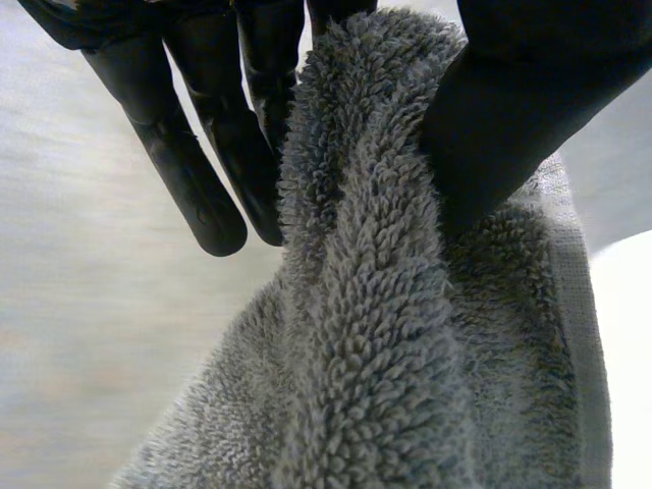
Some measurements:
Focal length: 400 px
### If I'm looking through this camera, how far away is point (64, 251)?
60.1 centimetres

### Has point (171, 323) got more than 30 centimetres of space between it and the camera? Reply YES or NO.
YES

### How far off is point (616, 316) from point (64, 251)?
82.8 centimetres

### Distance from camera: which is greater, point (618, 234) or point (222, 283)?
Point (618, 234)

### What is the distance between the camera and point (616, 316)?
58.0 centimetres

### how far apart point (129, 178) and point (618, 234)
100.8 centimetres

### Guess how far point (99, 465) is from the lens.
53.8 centimetres

